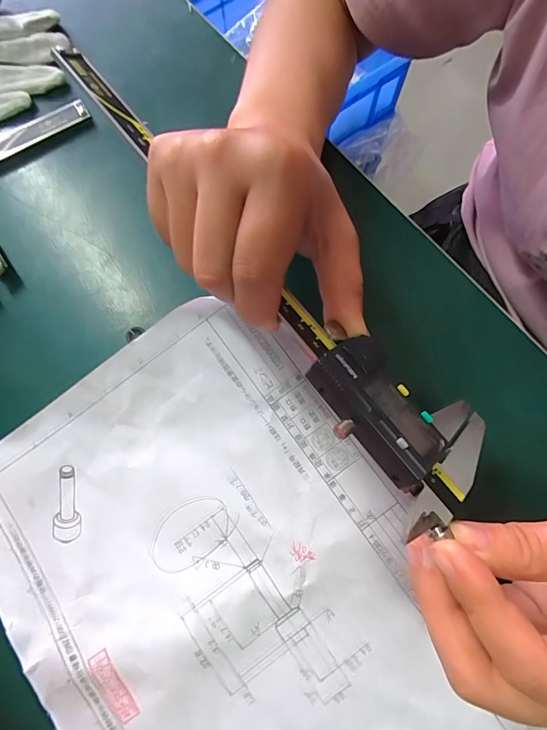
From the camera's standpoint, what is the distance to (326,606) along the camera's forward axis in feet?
0.66

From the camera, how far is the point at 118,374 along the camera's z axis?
0.723ft

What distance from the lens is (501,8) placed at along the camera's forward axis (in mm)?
187

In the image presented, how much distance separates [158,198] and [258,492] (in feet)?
0.49

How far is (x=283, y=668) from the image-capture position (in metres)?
0.20

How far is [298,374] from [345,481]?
62 millimetres

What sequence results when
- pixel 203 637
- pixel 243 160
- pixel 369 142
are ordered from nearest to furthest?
pixel 243 160 → pixel 203 637 → pixel 369 142

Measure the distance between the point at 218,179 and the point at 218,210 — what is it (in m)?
0.01

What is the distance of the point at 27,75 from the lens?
28.0cm

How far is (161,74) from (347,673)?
396 mm

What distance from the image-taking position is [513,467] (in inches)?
8.89

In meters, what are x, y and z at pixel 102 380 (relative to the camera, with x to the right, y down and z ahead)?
(-0.094, 0.009, 0.220)

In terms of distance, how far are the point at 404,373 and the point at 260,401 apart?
0.291 feet

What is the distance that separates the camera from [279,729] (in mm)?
192

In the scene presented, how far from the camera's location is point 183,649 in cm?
19.6

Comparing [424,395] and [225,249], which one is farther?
[424,395]

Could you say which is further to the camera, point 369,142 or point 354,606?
point 369,142

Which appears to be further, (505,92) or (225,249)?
(505,92)

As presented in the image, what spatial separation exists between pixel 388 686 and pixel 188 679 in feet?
0.32

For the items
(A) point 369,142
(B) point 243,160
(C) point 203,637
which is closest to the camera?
(B) point 243,160

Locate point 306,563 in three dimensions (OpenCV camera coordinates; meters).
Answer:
(0.017, 0.101, 0.203)

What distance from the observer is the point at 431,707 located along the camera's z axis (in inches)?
7.45

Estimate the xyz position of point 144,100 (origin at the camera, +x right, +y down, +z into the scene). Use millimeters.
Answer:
(-95, -195, 297)
